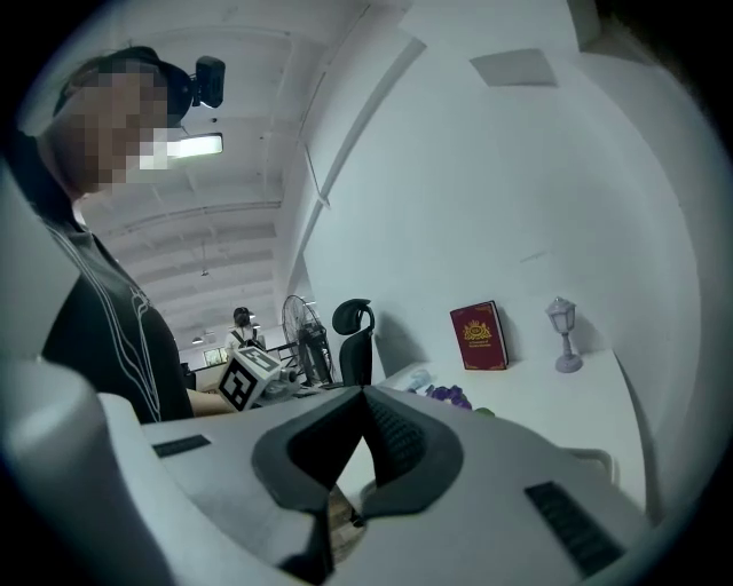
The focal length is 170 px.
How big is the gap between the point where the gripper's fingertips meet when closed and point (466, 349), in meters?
0.570

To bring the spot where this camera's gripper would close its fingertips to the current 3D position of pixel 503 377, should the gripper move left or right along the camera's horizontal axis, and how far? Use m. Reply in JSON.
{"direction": "right", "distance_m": 0.402}

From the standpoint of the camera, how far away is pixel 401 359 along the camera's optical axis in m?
0.933

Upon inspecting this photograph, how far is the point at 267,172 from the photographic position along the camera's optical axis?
2019 millimetres

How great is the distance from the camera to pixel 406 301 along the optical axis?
82.6cm

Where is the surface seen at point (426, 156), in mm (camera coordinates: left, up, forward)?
(-233, 548, 559)

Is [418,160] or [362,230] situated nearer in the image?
[418,160]

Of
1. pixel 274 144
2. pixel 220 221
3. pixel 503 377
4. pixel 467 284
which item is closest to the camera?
pixel 503 377

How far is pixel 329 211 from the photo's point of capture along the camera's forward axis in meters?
1.322

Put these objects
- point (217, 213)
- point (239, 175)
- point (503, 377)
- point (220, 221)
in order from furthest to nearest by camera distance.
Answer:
point (220, 221), point (217, 213), point (239, 175), point (503, 377)

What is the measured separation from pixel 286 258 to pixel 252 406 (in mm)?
3063

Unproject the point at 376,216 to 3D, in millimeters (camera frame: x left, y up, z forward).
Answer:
(-46, 416, 879)

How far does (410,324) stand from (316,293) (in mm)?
1388

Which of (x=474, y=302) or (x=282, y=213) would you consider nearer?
(x=474, y=302)

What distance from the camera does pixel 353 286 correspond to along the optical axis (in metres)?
1.220

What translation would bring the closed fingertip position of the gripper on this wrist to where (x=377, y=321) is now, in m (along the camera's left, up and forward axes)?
(-0.067, -0.111, 0.946)

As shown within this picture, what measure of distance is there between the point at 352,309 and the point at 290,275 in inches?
95.41

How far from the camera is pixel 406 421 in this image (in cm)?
6.8

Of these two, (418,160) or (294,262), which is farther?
(294,262)

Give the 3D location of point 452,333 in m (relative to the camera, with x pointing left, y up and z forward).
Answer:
(-0.338, -0.155, 0.638)

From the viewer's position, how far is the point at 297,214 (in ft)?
6.301

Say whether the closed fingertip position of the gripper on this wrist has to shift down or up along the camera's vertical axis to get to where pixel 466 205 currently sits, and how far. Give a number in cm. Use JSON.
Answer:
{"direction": "up", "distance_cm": 35.3}

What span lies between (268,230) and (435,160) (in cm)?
384.0

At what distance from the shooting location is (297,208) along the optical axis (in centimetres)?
189.1

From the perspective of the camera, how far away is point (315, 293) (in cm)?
199.6

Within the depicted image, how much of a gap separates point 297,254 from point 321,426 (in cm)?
237.3

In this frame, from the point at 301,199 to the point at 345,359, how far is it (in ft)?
5.905
